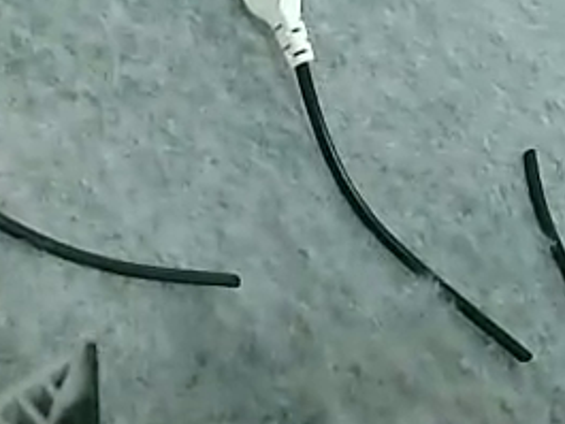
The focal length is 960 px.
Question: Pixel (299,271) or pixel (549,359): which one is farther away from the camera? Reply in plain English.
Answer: Pixel (549,359) is further.

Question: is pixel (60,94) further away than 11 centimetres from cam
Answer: Yes

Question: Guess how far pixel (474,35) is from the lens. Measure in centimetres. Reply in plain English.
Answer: 43.5 centimetres or so.

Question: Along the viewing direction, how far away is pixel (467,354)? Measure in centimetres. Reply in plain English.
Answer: 31.2 centimetres from the camera.

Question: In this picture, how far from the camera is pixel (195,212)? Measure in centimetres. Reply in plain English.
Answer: Estimated at 25.9 centimetres.

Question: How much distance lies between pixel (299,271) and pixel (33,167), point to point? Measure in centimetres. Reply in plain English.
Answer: That's roughly 8.5 centimetres.

